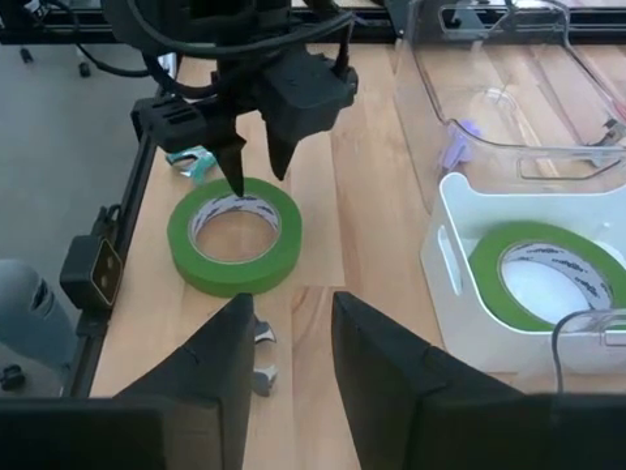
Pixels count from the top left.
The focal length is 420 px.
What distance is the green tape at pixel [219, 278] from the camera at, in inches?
13.5

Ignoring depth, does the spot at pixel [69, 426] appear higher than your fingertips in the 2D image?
no

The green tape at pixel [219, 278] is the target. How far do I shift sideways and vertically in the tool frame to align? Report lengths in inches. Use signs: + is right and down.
[-1.6, 3.8]

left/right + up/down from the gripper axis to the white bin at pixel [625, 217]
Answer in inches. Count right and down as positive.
[11.9, 2.0]

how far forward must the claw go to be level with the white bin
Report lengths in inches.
9.6

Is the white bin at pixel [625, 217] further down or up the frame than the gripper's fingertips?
up

